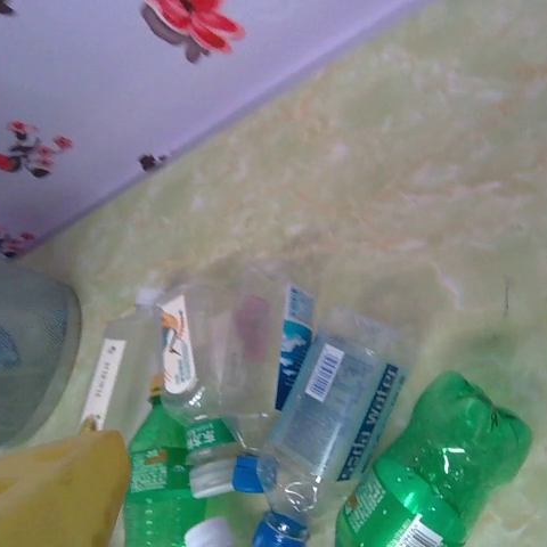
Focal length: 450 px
Operator: How much approach distance remains between the fingertips and the green bottle at [162, 509]? A rough figure will do.
Robot: 143 millimetres.
Operator: You're trying to reach the green bottle at [162, 509]. Move left or right?
Robot: Left.
